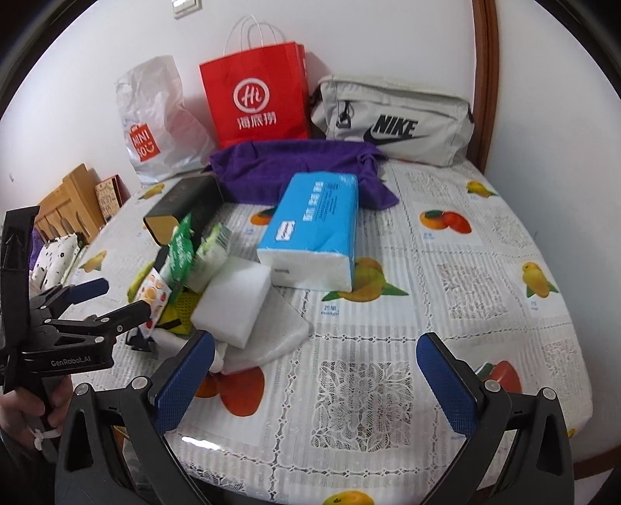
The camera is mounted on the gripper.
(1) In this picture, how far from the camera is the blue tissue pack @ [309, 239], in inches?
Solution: approx. 8.5 inches
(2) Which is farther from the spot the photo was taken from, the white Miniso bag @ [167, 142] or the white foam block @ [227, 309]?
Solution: the white Miniso bag
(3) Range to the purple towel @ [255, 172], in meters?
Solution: approx. 0.453 meters
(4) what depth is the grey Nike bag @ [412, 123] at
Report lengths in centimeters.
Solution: approx. 39.8 centimeters
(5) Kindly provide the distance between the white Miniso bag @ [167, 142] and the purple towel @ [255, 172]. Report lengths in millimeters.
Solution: approx. 244 millimeters
